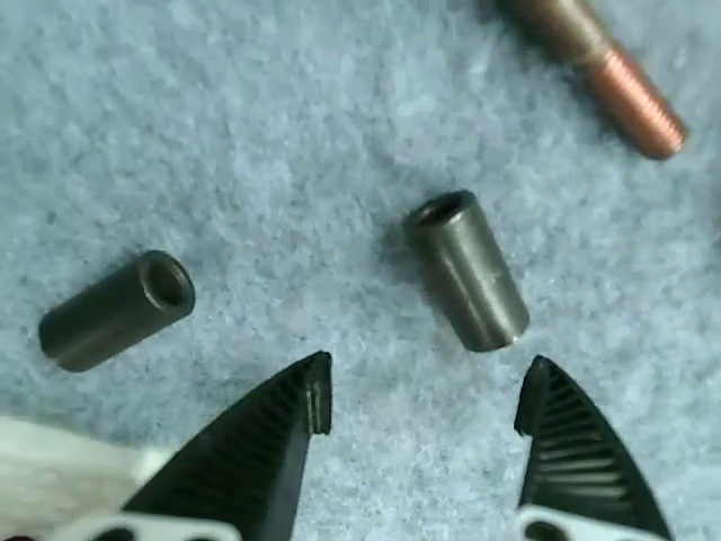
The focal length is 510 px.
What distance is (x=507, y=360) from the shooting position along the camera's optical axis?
0.443 ft

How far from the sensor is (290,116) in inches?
4.36

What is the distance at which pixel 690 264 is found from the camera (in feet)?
0.400

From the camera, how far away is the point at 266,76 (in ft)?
0.352

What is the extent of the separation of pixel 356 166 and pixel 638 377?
0.093 meters

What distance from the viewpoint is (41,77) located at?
0.358 ft

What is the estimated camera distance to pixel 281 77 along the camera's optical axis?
10.7cm

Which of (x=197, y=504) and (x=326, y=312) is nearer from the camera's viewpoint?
(x=197, y=504)

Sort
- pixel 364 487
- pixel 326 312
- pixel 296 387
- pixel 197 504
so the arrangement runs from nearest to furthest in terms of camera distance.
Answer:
pixel 197 504 < pixel 296 387 < pixel 326 312 < pixel 364 487

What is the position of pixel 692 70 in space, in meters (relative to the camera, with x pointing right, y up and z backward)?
(0.065, 0.041, -0.104)

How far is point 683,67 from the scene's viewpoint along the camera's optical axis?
0.341 feet

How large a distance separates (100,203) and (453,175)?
0.083m

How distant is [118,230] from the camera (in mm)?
123

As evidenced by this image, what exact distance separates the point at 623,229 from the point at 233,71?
0.094 metres

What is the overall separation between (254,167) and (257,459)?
6.3 cm

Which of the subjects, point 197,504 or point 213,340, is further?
point 213,340

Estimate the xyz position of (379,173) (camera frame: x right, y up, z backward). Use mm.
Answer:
(1, 22, -115)

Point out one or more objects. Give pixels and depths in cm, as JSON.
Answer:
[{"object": "dark sleeve", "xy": [468, 272], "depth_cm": 11.2}]
